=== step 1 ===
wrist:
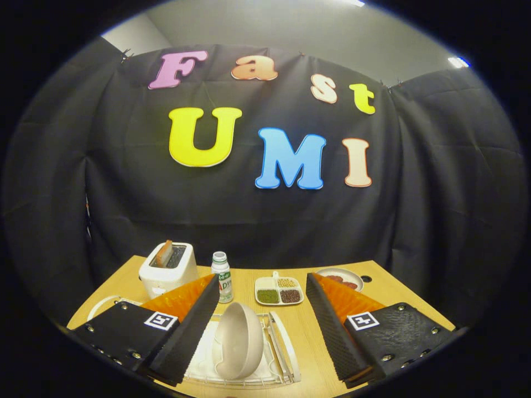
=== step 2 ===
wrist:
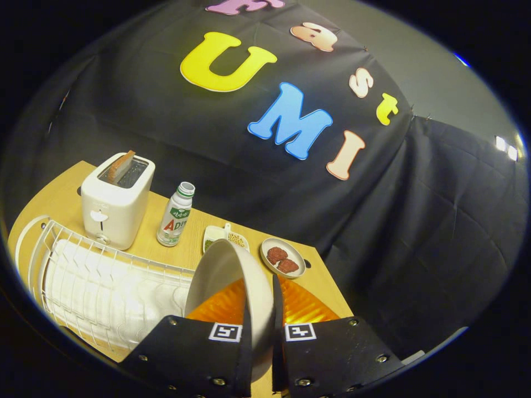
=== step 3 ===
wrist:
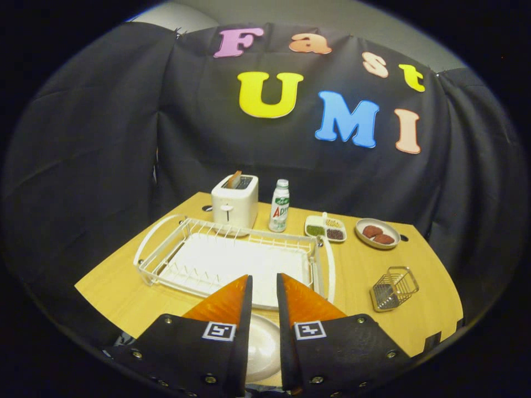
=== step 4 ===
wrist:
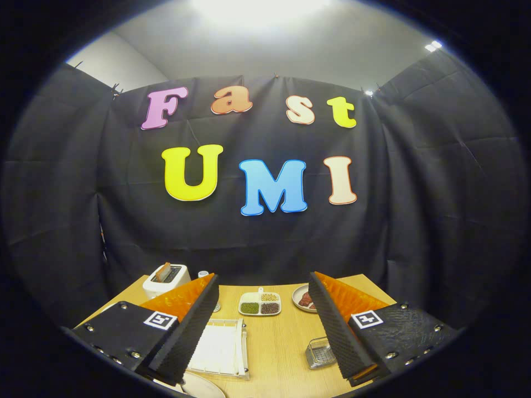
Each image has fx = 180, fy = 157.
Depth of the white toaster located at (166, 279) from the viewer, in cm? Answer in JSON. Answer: {"answer_cm": 48.4}
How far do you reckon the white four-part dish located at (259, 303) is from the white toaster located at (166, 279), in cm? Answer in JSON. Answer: {"answer_cm": 35.0}
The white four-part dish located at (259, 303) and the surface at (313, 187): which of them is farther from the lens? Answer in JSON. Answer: {"answer": "surface at (313, 187)"}
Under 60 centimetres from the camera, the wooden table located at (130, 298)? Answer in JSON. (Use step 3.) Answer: {"answer": true}
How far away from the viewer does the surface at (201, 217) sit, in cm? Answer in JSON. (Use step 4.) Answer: {"answer_cm": 83.7}
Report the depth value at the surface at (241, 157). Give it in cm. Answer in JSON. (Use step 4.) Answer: {"answer_cm": 89.1}
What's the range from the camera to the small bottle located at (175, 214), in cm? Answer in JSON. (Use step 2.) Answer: {"answer_cm": 34.3}
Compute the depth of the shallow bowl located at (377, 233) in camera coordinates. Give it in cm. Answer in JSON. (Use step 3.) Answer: {"answer_cm": 59.5}
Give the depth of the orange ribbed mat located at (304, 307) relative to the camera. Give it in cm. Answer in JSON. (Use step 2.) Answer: {"answer_cm": 8.5}
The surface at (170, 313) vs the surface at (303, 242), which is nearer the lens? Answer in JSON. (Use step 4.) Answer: {"answer": "surface at (170, 313)"}
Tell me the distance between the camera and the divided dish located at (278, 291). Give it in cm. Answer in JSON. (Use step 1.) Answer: {"answer_cm": 50.9}
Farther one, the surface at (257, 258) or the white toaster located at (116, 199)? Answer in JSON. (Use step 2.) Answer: {"answer": "surface at (257, 258)"}
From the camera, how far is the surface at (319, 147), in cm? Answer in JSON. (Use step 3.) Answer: {"answer_cm": 83.0}
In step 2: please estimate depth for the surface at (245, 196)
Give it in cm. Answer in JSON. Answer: {"answer_cm": 80.8}
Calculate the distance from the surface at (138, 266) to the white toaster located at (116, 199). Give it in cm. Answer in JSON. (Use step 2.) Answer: {"answer_cm": 17.1}
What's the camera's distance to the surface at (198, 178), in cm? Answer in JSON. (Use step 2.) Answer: {"answer_cm": 69.0}
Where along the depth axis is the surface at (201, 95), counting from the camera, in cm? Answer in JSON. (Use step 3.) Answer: {"answer_cm": 77.0}
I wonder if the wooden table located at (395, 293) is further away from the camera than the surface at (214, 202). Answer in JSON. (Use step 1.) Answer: {"answer": false}
